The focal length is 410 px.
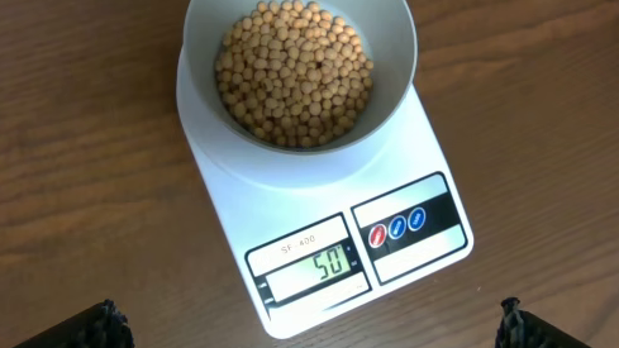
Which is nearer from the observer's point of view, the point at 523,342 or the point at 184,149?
the point at 523,342

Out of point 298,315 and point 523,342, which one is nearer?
point 523,342

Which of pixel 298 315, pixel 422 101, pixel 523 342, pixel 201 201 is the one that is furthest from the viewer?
pixel 422 101

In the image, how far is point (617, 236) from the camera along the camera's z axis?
0.302 m

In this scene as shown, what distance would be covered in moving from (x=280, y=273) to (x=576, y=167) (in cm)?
23.7

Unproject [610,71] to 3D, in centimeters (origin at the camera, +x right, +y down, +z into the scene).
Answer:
(23.8, -8.1, 32.1)

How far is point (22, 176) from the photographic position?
26.9 cm

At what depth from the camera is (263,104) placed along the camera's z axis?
23.8 centimetres

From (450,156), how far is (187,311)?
21.2 centimetres

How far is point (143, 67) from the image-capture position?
287 millimetres

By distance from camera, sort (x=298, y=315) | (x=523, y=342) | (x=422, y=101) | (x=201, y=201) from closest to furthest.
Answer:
1. (x=523, y=342)
2. (x=298, y=315)
3. (x=201, y=201)
4. (x=422, y=101)

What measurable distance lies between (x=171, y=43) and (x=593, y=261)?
0.345 m

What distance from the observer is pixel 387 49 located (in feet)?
0.787

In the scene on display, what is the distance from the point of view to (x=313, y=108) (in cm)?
24.0

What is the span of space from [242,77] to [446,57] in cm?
16.1

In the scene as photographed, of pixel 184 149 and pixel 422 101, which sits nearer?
pixel 184 149

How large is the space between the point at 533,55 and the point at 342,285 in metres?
0.230

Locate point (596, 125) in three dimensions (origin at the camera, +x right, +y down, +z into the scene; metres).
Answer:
(0.222, -0.037, 0.313)

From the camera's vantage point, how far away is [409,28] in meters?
0.219

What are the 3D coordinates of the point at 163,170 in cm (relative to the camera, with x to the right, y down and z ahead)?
(-9.8, -0.2, 27.8)

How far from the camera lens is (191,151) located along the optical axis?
257 mm

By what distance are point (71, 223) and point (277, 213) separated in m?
0.136

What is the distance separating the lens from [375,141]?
0.843 ft
